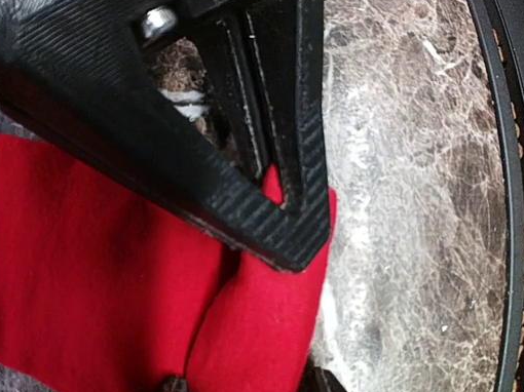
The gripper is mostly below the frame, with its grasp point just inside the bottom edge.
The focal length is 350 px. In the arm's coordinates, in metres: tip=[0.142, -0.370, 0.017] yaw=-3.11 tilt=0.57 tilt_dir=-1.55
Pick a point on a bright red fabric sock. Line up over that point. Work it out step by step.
Bright red fabric sock: at (61, 277)
Going straight down, the gripper lands at: (248, 385)
Offset right in the image ≈ -0.057 m
Offset up in the image ≈ 0.031 m
Image right, in the arm's axes = (cos(yaw), sin(yaw)) = (cos(-3.11), sin(-3.11)) = (-1.000, -0.032)
Image up, in the arm's axes = (-sin(yaw), cos(yaw)) = (0.032, -1.000)
Move = offset right × image right + offset up × image up = -0.057 × (-1.000, -0.032) + 0.031 × (0.032, -1.000) = (0.058, -0.029) m
Goal = tip + move = (0.142, -0.370) + (0.058, -0.029) = (0.200, -0.399) m
Distance to move = √(0.058² + (-0.029)²) = 0.065 m
Lined up to begin with (within 0.02 m)? 0.065 ≥ 0.02, so no
